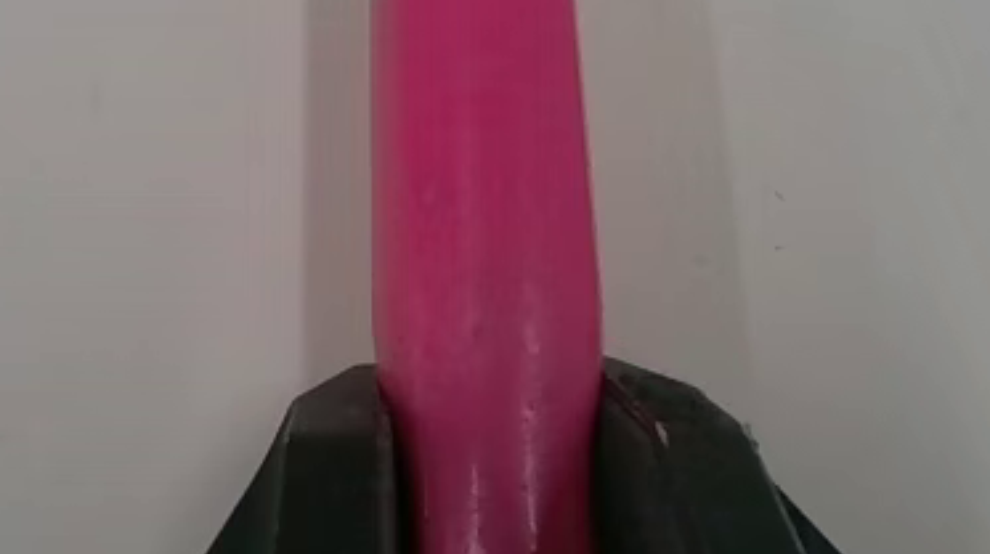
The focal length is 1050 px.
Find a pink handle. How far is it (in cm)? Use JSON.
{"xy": [484, 202], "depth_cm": 9.0}
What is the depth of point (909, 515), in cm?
10.1
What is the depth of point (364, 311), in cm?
10.7
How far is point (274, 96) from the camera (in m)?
0.116
